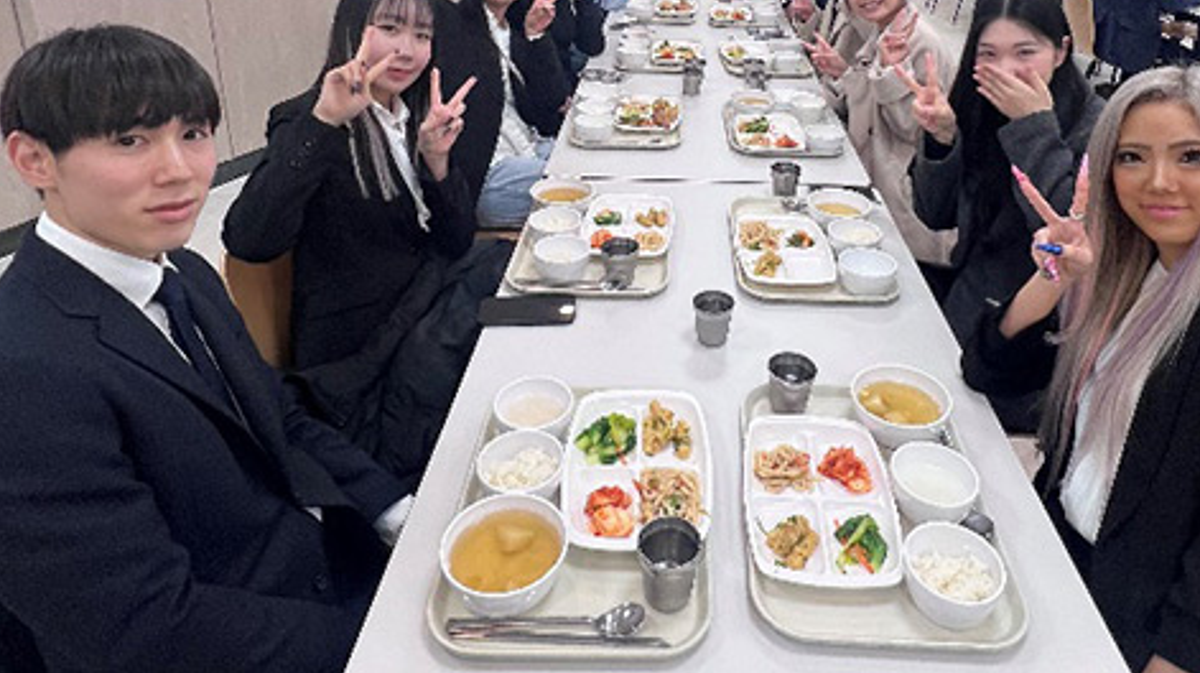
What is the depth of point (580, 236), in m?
1.914
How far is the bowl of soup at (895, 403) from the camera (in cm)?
139.0
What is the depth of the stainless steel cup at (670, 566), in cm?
104.5
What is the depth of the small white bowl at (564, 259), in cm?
176.1
